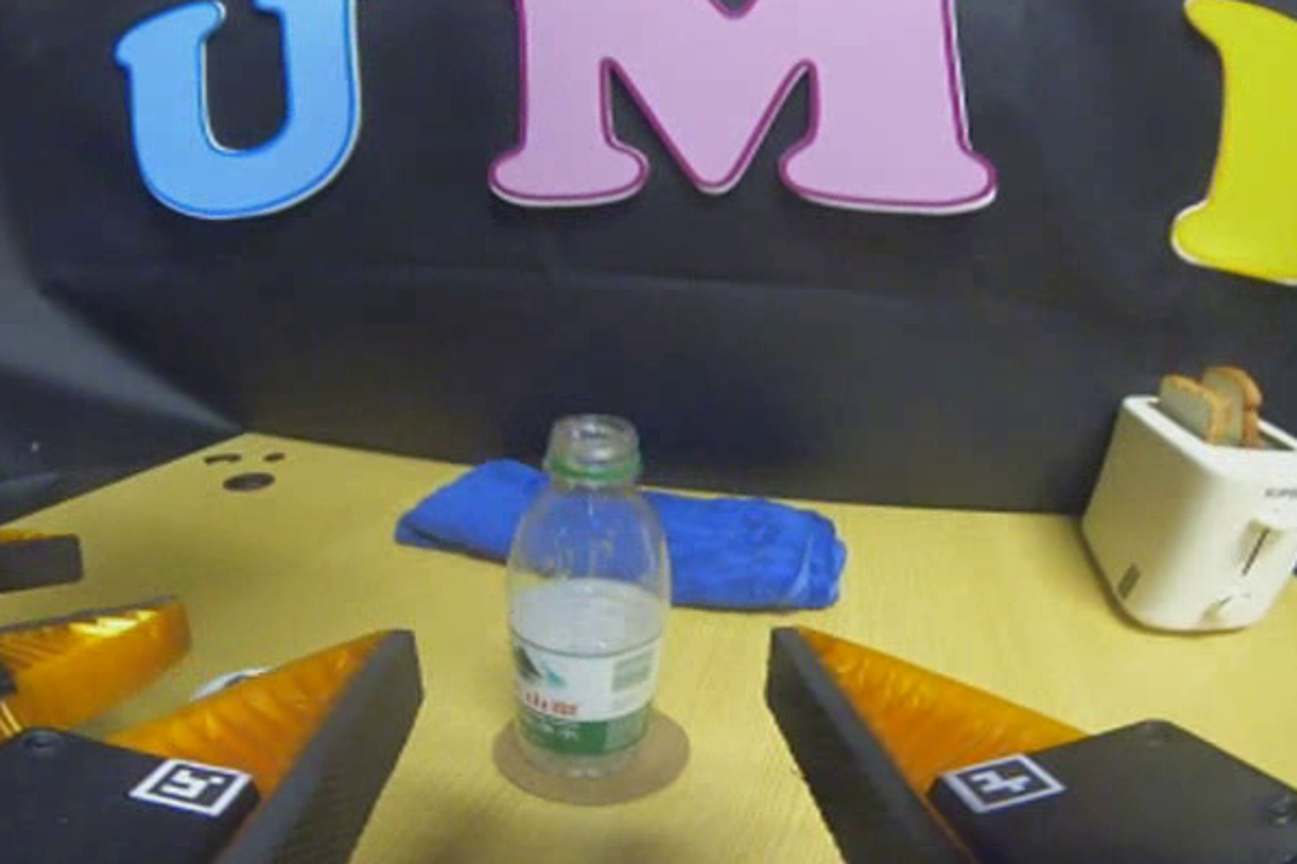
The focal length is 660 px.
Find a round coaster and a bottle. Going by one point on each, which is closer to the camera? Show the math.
Round coaster: pixel (651, 771), depth ≈ 27.5 cm
Bottle: pixel (584, 558), depth ≈ 21.8 cm
Depths: 21.8 < 27.5
Closer to the camera: bottle
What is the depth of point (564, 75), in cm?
43.7
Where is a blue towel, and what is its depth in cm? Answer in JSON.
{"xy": [749, 575], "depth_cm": 41.3}
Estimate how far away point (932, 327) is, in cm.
47.2
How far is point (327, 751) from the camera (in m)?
0.088
